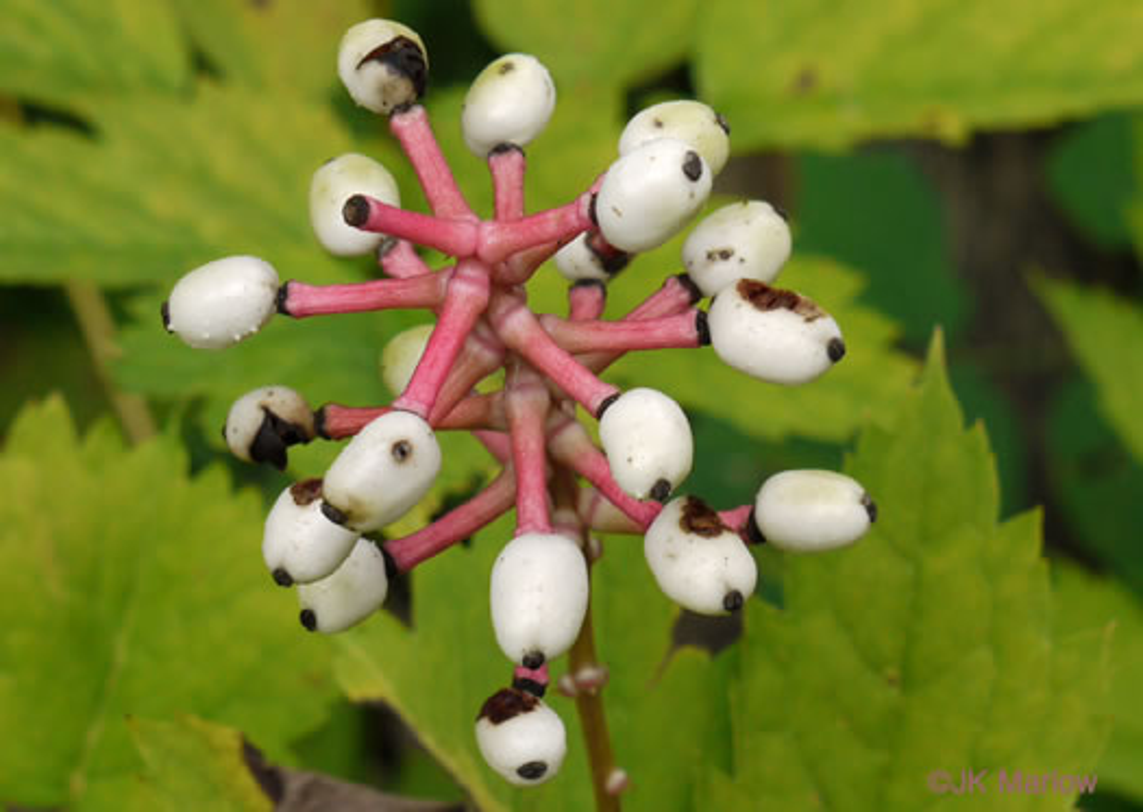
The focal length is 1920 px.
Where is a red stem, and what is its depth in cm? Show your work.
Pixel: (527, 447)
Endpoints: (517, 358), (534, 532)
Size in pixels = √((534 − 517)² + (532 − 358)²) = 175 px
Actual size ≈ 1.3 cm
Depth = focal length × actual size / size in pixels = 1920 × 1.3 / 175 = 14.3 cm
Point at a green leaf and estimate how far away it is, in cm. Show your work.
Pixel: (915, 645)
Endpoints: (837, 806), (985, 436)
Size in pixels = √((985 − 837)² + (806 − 436)²) = 399 px
Actual size ≈ 3.7 cm
Depth = focal length × actual size / size in pixels = 1920 × 3.7 / 399 = 17.8 cm
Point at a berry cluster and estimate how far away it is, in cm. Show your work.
Pixel: (530, 366)
Endpoints: (373, 20), (562, 758)
Size in pixels = √((562 − 373)² + (758 − 20)²) = 762 px
Actual size ≈ 5.6 cm
Depth = focal length × actual size / size in pixels = 1920 × 5.6 / 762 = 14.1 cm
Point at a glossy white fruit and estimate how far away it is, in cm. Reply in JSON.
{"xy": [538, 597], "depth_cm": 13.4}
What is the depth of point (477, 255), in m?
0.143
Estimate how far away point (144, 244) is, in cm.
24.6
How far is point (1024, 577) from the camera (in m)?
0.174
